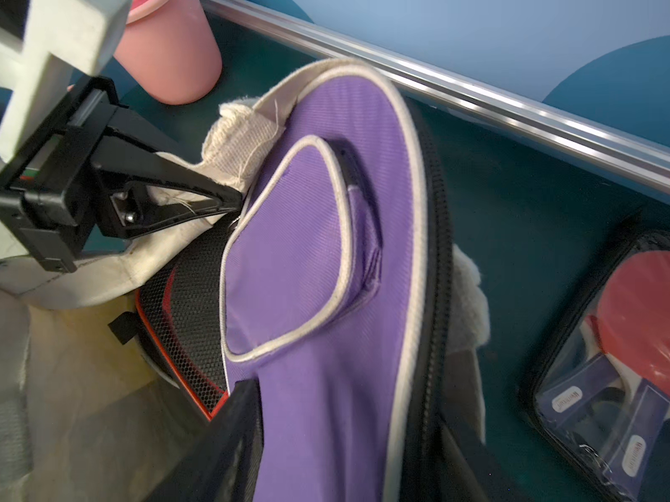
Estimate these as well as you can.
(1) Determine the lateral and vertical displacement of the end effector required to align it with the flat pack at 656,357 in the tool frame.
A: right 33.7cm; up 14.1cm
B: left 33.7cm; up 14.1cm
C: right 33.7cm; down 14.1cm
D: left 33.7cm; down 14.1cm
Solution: C
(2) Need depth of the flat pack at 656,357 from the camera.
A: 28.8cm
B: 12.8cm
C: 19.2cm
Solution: A
